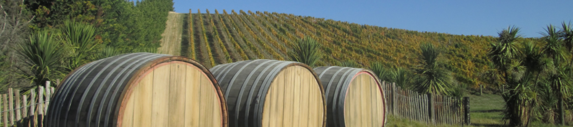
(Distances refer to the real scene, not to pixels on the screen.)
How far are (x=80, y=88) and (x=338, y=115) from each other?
154 inches

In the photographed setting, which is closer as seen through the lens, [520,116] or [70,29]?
[70,29]

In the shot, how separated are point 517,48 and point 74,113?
45.0 ft

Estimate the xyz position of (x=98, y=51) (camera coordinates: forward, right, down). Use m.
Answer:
(8.43, -4.19, -0.26)

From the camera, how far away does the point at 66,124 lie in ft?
10.8

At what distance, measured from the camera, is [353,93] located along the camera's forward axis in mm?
6707

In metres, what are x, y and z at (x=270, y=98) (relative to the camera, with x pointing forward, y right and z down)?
(4.80, -0.20, 0.45)

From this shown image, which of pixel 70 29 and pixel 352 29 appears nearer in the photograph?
pixel 70 29

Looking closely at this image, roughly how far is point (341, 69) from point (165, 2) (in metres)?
76.9

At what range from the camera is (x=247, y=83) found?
187 inches

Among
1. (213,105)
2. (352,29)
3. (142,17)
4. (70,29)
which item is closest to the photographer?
(213,105)

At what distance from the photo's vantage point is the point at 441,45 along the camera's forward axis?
4644cm

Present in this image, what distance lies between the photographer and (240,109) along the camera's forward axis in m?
4.63

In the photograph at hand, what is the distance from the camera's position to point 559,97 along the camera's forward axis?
12477 mm

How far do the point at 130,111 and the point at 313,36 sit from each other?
52.0 m

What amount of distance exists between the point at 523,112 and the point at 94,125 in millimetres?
12432

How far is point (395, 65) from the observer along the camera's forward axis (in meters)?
38.6

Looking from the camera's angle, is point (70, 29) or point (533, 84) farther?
point (533, 84)

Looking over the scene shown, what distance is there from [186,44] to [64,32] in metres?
39.1

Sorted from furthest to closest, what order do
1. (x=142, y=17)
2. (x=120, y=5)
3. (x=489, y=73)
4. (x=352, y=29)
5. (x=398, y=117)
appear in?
(x=352, y=29)
(x=142, y=17)
(x=120, y=5)
(x=489, y=73)
(x=398, y=117)

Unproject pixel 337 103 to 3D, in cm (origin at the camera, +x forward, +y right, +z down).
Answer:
(619, 84, 66)

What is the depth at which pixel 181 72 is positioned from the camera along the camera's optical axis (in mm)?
3742

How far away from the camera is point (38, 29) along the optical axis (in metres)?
17.8
